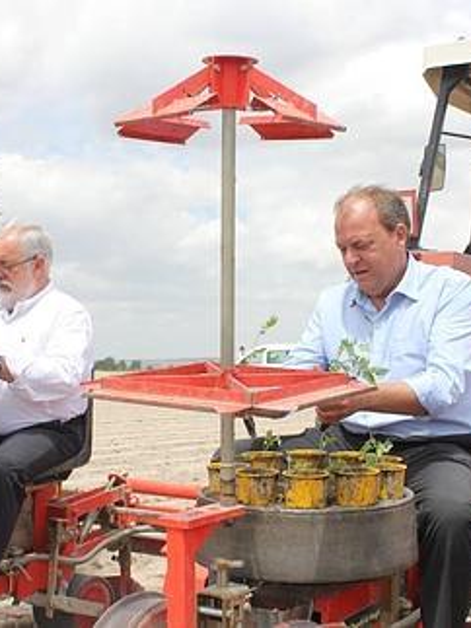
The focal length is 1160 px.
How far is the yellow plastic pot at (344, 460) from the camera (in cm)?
322.3
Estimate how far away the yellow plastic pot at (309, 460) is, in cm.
322.4
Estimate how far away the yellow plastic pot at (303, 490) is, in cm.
297.3
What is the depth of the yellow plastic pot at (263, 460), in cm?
324.4
